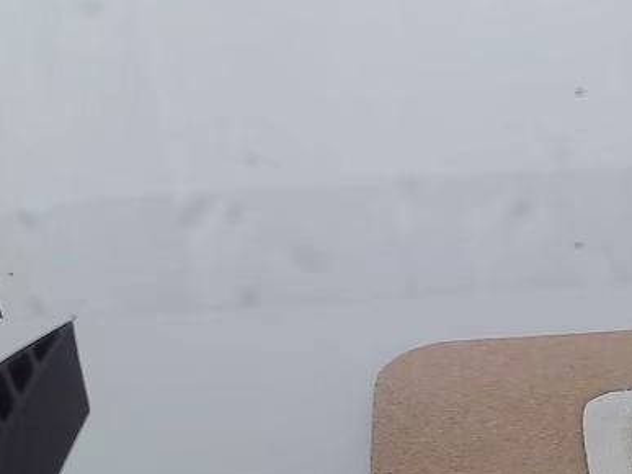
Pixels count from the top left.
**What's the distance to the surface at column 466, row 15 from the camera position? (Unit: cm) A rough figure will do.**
70 cm

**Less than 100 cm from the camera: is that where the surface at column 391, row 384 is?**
Yes

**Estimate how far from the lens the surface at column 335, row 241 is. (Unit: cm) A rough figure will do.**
82 cm

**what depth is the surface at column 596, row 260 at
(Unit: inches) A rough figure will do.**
32 in

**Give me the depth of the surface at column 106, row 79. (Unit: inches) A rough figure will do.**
30 in

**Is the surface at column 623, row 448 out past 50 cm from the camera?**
No

